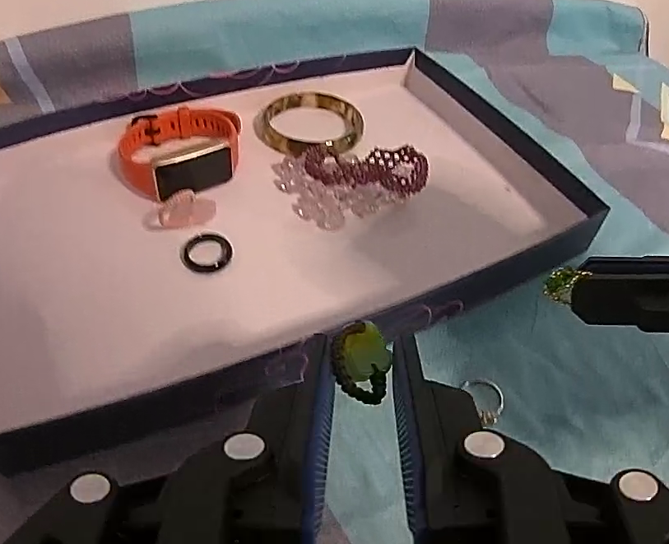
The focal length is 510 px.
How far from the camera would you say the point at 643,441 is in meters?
0.179

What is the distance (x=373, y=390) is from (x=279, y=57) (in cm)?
31.7

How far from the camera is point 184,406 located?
16.5cm

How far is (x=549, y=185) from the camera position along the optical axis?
263mm

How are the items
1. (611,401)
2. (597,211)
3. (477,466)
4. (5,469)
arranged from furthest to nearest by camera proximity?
(597,211) → (611,401) → (5,469) → (477,466)

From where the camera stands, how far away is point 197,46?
1.097 ft

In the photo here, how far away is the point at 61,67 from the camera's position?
0.298m

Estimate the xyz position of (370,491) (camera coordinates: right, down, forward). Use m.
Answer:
(0.012, 0.077, 0.166)

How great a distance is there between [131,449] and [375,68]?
0.918 ft

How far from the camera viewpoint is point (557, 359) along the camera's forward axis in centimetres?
20.7

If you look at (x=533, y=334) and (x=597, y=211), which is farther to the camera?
(x=597, y=211)

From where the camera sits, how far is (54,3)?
0.279 metres

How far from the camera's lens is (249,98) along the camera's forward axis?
0.970 feet

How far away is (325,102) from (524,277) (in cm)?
17.1

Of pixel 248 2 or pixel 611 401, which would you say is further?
pixel 248 2

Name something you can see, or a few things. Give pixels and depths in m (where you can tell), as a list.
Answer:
- green beaded ring (360, 361)
- navy tray (520, 151): 0.275 m
- orange watch (178, 160): 0.232 m

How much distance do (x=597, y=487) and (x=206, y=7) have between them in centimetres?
37.0

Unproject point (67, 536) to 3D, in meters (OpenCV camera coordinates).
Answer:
(-0.039, 0.040, 0.060)
